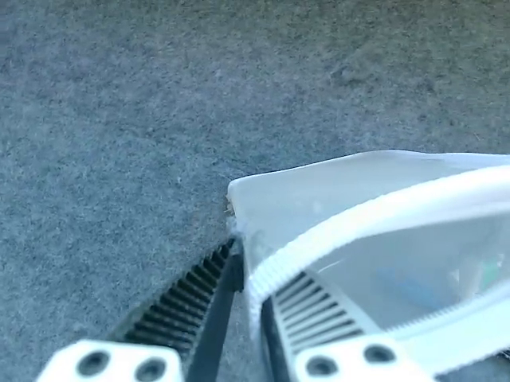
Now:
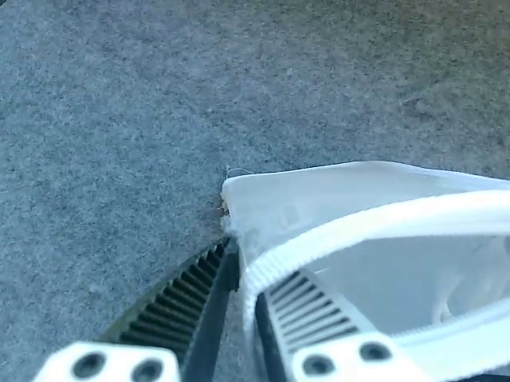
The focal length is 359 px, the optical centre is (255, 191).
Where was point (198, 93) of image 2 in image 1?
[137, 115]
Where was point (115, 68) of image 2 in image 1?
[53, 112]
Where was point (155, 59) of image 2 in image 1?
[89, 94]
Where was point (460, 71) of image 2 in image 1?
[379, 31]
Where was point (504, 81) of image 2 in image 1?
[423, 29]
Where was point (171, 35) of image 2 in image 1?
[100, 67]
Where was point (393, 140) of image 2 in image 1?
[329, 113]
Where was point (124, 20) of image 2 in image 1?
[52, 64]
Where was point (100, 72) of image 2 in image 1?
[40, 120]
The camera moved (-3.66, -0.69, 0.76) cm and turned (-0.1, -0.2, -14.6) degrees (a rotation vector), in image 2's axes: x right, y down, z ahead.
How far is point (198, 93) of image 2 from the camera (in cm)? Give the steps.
Match in image 1: (137, 115)
Lens distortion: small
With the camera's turn undone = (137, 115) rotated by (0.1, 0.2, 14.6) degrees = (161, 87)
Disparity in x = 161 - 198 = -37 px
Pixels from centre = 161 - 255 = -94 px
Depth = (focal length * move right - pixels from centre * move ahead) / disparity = (359 * (-3.66) - (-94) * 0.76) / (-37) = (-1313.94 - (-71.44)) / (-37) = -1242.5 / (-37) = 33.6 cm
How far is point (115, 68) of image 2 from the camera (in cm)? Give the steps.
Match in image 1: (53, 112)
Lens distortion: small
With the camera's turn undone = (53, 112) rotated by (0.1, 0.2, 14.6) degrees = (81, 63)
Disparity in x = 81 - 115 = -34 px
Pixels from centre = 81 - 255 = -174 px
Depth = (focal length * move right - pixels from centre * move ahead) / disparity = (359 * (-3.66) - (-174) * 0.76) / (-34) = (-1313.94 - (-132.24)) / (-34) = -1181.7 / (-34) = 34.8 cm
